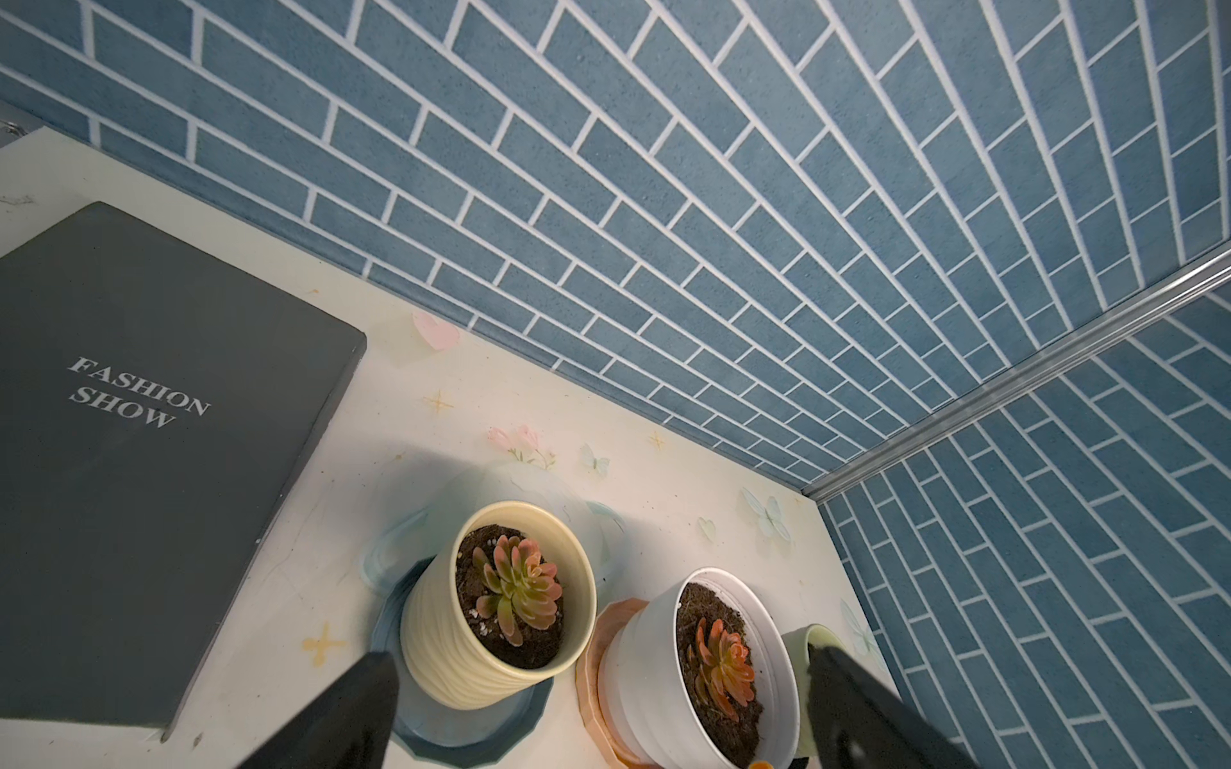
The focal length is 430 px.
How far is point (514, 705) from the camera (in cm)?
31.9
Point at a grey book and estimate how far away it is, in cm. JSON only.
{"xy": [177, 375], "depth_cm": 27.7}
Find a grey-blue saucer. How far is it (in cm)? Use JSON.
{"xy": [455, 738], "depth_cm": 28.6}
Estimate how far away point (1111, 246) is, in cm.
53.5
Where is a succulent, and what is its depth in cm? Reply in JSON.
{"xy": [523, 586], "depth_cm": 27.3}
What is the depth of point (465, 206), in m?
0.454
